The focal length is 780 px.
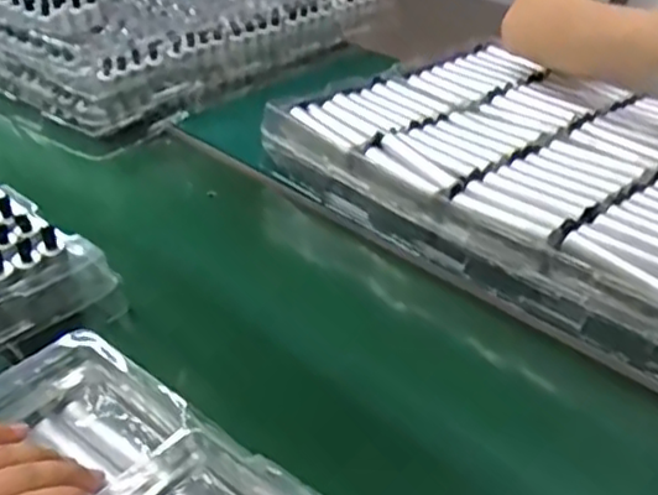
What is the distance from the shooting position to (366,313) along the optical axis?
699mm

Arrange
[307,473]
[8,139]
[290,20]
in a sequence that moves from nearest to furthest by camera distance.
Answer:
1. [307,473]
2. [8,139]
3. [290,20]

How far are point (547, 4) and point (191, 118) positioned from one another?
0.39 m

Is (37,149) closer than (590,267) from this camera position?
No

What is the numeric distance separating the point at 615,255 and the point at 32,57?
2.021 ft

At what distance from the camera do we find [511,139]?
0.71 meters

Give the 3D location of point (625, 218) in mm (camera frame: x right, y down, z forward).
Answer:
(224, -22, 604)

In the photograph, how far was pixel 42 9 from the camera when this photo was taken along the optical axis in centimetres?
85.0

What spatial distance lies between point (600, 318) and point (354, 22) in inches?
23.79

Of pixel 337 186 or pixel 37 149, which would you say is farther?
pixel 37 149

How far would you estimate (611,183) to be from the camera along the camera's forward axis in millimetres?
652

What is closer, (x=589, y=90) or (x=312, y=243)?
(x=312, y=243)

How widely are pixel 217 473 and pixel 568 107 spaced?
532 mm

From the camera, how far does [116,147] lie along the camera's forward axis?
0.81m

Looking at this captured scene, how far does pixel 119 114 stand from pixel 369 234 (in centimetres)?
29.6

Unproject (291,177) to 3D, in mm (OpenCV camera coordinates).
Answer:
(-35, -65, 732)

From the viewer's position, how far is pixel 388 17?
1.04 meters

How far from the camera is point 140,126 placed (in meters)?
0.81

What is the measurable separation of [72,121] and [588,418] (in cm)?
57.7

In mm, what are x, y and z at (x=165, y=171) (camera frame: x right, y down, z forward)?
(-169, -78, 802)

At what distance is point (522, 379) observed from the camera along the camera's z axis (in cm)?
61.7

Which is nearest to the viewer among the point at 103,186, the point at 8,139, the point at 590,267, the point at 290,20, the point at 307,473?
the point at 590,267

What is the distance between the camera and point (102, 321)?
0.55 meters
